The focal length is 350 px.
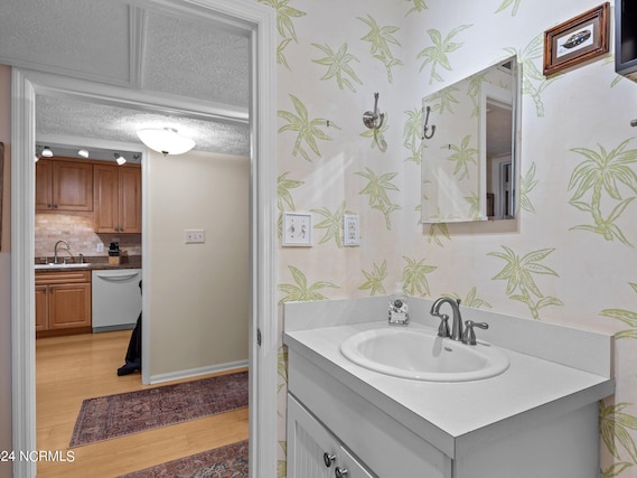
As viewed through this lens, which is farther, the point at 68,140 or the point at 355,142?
the point at 68,140

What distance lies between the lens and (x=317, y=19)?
53.3 inches

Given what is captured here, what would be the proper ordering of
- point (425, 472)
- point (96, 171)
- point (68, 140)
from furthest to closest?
point (96, 171) → point (68, 140) → point (425, 472)

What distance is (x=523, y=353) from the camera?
1.02m

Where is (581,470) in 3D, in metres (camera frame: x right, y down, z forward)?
(0.64, 0.56, 0.82)

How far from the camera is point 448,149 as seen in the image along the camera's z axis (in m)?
1.32

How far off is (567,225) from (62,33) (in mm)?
2141

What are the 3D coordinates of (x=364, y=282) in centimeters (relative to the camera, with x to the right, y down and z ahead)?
(19, 18, 145)

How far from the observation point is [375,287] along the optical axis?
147 cm

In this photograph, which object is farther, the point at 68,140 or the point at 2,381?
the point at 68,140

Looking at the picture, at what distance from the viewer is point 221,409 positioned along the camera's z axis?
261 cm

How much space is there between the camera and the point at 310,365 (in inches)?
44.4

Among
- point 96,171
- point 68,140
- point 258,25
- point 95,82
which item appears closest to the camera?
point 258,25

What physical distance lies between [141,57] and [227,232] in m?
1.89

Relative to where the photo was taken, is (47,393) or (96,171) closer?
(47,393)

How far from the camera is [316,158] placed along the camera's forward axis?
1.35 m

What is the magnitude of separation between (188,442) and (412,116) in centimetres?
222

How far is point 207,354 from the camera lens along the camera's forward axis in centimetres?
340

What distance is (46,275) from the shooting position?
14.4 ft

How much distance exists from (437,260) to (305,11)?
1080 mm

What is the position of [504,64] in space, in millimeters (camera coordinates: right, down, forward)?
(596, -559, 1099)

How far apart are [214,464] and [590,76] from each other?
2.35 meters

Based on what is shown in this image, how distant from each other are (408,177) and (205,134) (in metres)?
2.18
